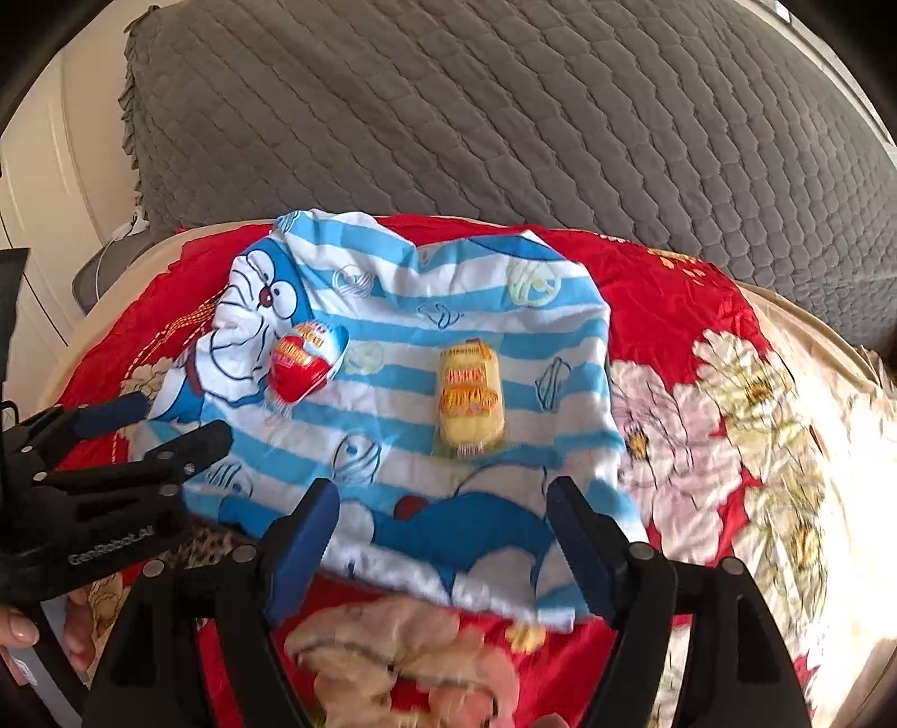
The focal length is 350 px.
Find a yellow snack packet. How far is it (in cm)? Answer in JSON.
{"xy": [470, 395], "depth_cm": 20.7}
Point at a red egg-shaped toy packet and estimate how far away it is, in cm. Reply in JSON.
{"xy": [303, 368], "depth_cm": 21.5}
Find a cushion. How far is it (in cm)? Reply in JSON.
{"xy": [504, 112], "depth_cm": 34.0}
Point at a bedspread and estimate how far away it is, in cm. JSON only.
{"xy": [701, 393], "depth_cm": 22.3}
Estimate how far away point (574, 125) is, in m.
0.335
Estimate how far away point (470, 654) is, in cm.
11.1
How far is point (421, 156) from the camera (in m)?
0.399
